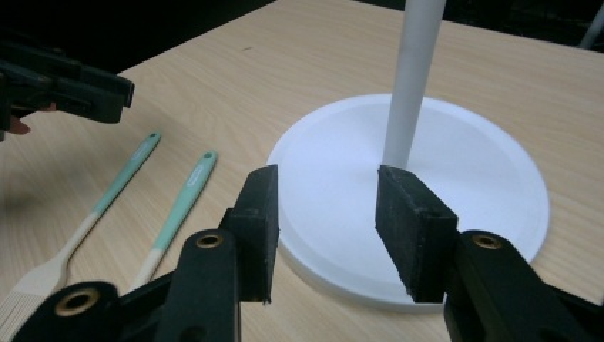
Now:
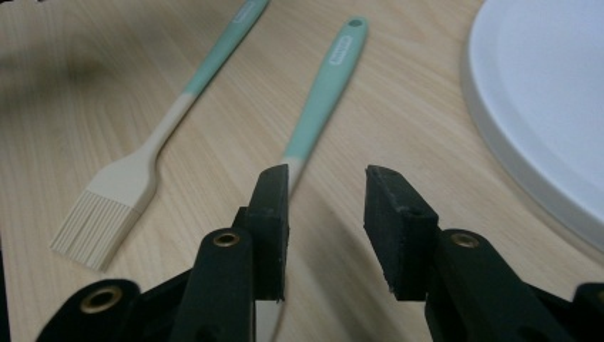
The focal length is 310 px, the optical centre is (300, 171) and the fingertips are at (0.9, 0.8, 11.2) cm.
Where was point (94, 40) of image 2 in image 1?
[28, 177]
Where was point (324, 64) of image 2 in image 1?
[184, 185]
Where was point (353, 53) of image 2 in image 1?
[204, 176]
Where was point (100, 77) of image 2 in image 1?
[31, 206]
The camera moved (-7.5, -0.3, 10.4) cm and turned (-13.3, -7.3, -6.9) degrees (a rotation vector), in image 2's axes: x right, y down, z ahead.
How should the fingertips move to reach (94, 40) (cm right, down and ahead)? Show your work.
Same point in image 1: (28, 177)
Lens distortion: small
Without the rotation = (28, 177) rotated by (13.3, 7.3, 6.9) degrees = (89, 78)
Shift in y = 78 - 40 = 38 px
Pixels from centre = 78 - 171 = -93 px
Depth = (focal length * move down - pixels from centre * move ahead) / shift = (310 * (-0.3) - (-93) * 10.4) / 38 = (-93 - (-967.2)) / 38 = 874.2 / 38 = 23.0 cm
Right of the camera = (x - centre x) * depth / focal length = (94 - 300) * 23.0 / 310 = -15.3 cm
Down from the camera = (y - centre y) * depth / focal length = (40 - 171) * 23.0 / 310 = -9.7 cm
Offset = (right, down, depth) - fingertips = (-15.3, -9.7, 23.0) - (0.9, 0.8, 11.2) = (-16.2, -10.5, 11.8) cm
If I closed now, would that point be between the fingertips? no
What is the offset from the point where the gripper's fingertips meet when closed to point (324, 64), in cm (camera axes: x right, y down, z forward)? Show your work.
Same point in image 1: (184, 185)
Lens distortion: small
Without the rotation = (184, 185) rotated by (13.3, 7.3, 6.9) degrees = (229, 102)
Shift in x = 229 - 324 = -95 px
Pixels from centre = 229 - 300 = -71 px
Depth = (focal length * move right - pixels from centre * move ahead) / shift = (310 * (-7.5) - (-71) * 10.4) / (-95) = (-2325 - (-738.4)) / (-95) = -1586.6 / (-95) = 16.7 cm
Right of the camera = (x - centre x) * depth / focal length = (324 - 300) * 16.7 / 310 = 1.3 cm
Down from the camera = (y - centre y) * depth / focal length = (64 - 171) * 16.7 / 310 = -5.8 cm
Offset = (right, down, depth) - fingertips = (1.3, -5.8, 16.7) - (0.9, 0.8, 11.2) = (0.4, -6.6, 5.5) cm
If I closed now, would that point be between the fingertips? no
